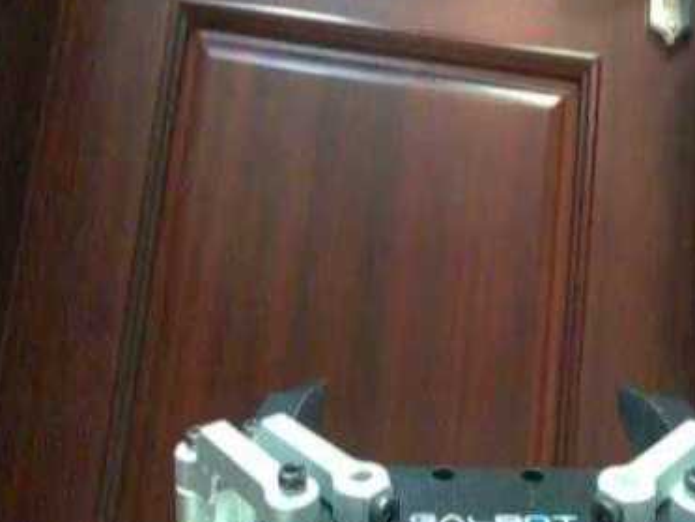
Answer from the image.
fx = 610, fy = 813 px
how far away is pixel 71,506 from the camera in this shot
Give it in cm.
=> 63.2 centimetres
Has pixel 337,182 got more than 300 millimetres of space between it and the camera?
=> yep
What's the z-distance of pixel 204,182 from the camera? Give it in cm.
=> 63.8 centimetres
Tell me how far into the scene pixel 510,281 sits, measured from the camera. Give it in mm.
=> 582 millimetres
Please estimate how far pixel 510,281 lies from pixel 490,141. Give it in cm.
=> 10.8 centimetres
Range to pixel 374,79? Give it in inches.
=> 24.3 inches
